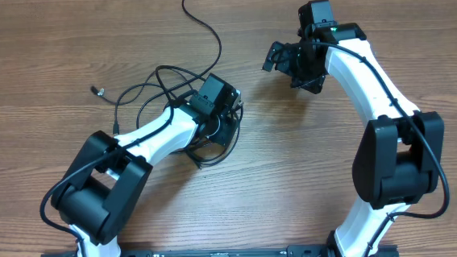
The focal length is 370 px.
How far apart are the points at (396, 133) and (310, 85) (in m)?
0.351
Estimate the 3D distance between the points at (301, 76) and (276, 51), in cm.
7.9
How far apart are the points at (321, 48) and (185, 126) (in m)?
0.268
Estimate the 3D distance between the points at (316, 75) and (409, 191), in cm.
36.4
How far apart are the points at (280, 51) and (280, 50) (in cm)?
0.4
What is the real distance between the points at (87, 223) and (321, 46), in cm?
46.3
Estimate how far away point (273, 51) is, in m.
0.815
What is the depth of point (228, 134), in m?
0.812
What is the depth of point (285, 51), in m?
0.799
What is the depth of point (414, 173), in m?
0.490
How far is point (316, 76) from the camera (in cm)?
80.5
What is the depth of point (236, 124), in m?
0.837
